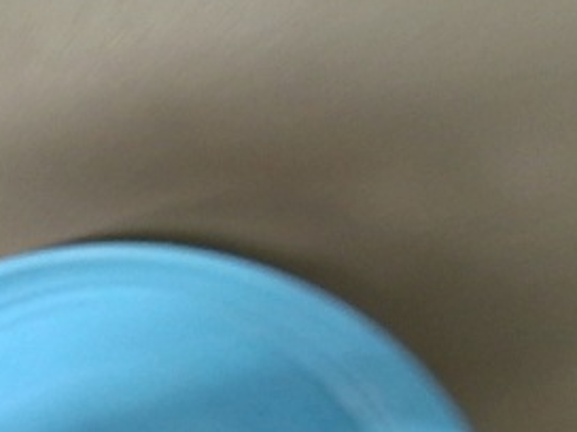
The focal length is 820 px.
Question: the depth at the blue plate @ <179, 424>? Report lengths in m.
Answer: 0.218 metres

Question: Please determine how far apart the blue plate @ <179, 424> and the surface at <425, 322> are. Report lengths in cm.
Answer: 7.1 centimetres

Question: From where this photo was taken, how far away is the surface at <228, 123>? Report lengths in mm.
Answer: 211 millimetres

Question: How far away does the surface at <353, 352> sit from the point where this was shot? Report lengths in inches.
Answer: 8.0 inches

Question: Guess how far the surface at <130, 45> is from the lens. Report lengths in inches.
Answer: 8.1 inches

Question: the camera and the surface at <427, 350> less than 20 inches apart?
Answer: Yes

